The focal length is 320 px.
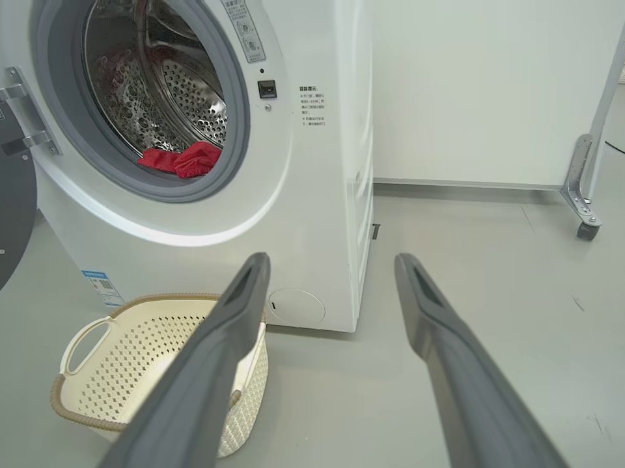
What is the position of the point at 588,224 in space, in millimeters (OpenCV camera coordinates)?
(676, -23, 753)

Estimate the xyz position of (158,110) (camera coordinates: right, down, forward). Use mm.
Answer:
(-358, -289, 743)

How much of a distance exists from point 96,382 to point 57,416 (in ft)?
0.461

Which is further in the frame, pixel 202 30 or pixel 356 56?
pixel 356 56

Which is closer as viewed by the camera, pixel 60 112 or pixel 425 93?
pixel 60 112

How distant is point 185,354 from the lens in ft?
0.222

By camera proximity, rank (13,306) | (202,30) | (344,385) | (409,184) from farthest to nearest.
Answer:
1. (409,184)
2. (13,306)
3. (344,385)
4. (202,30)

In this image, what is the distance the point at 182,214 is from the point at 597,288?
0.832 metres

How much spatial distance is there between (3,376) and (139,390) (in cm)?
32.0

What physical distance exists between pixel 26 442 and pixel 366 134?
778 mm

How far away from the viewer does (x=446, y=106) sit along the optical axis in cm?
83.1

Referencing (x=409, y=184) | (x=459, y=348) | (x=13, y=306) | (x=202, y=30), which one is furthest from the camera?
(x=409, y=184)

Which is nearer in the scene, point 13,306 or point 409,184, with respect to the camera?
point 13,306

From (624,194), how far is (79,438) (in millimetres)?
1475

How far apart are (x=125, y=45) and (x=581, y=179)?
1.171 metres

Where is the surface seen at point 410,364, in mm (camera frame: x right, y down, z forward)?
(169, 225, 547)

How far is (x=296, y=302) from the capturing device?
559mm

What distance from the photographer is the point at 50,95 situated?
1.457 feet

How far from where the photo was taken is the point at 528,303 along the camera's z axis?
0.632 metres

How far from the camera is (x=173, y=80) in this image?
29.09 inches

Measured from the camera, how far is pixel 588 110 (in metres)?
0.747

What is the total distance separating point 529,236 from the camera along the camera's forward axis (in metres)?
0.808

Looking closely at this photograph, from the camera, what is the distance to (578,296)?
0.633 m
